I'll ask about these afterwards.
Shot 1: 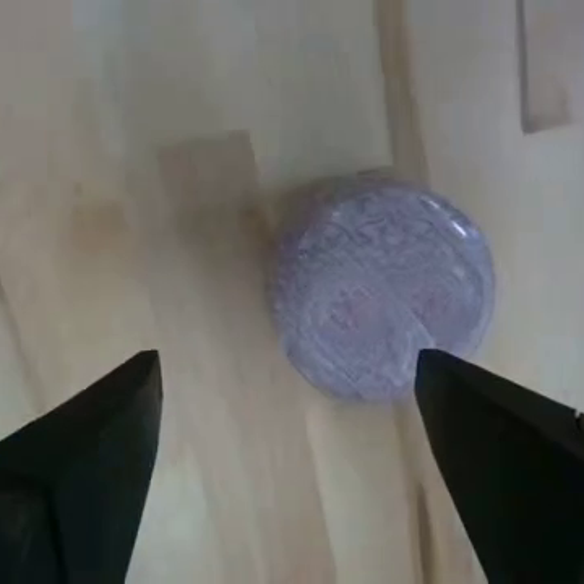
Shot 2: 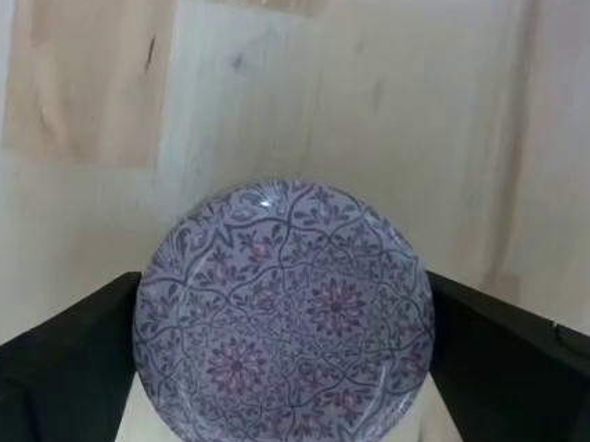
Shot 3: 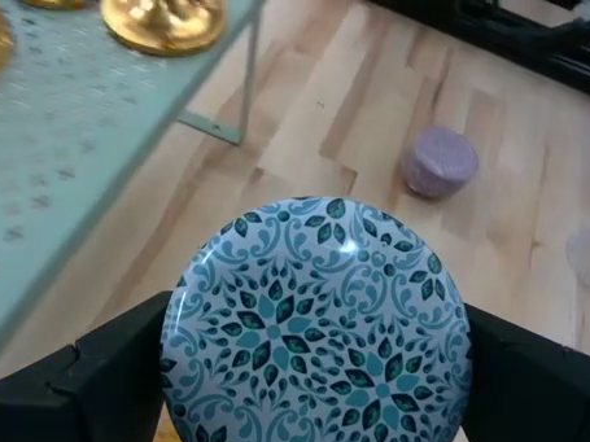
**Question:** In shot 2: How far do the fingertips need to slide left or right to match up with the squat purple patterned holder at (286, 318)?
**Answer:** Left 0.2 cm.

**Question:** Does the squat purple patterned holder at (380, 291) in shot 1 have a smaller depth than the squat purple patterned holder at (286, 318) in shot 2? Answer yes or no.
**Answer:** No.

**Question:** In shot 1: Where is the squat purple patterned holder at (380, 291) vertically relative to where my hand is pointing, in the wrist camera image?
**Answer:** Up 0.6 cm.

